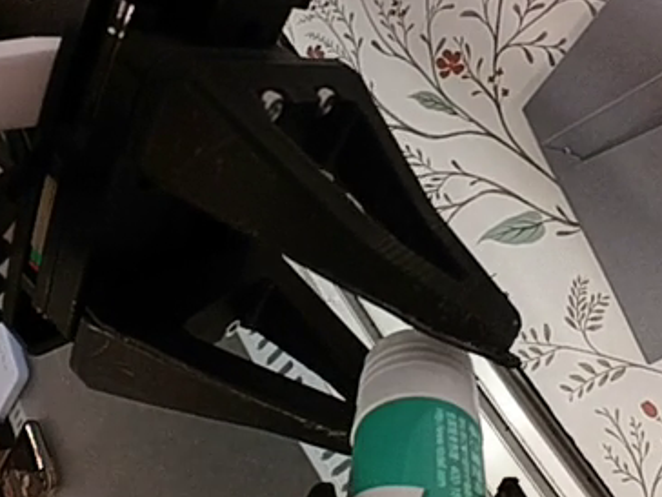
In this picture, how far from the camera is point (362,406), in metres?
About 0.108 metres
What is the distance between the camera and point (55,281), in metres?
About 0.129 metres
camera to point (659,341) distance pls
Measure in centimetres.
About 23.6 centimetres
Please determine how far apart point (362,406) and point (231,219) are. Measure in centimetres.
About 4.0 centimetres
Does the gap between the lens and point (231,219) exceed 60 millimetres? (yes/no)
Yes
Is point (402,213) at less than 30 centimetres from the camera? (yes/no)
Yes
